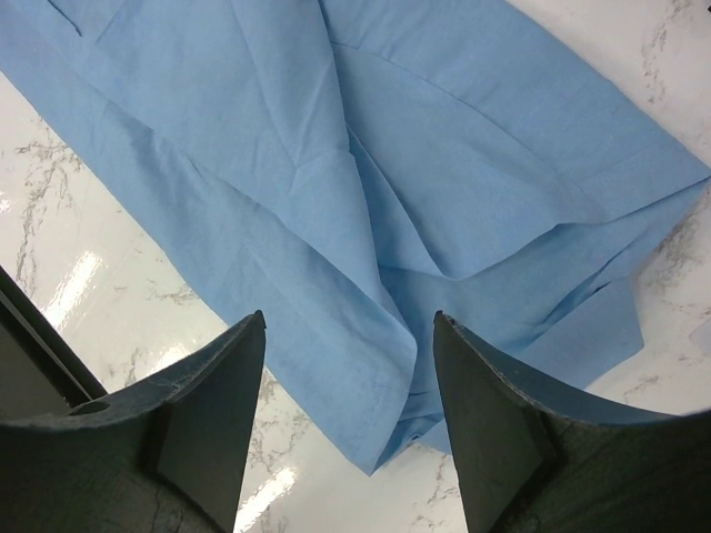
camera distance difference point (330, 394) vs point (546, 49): 41 mm
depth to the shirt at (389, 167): 276 mm
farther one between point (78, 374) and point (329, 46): point (78, 374)
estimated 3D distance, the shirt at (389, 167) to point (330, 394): 151 mm
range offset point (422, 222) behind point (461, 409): 152 mm
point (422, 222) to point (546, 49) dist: 118 mm
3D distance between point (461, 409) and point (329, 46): 237 mm
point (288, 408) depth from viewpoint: 315 mm
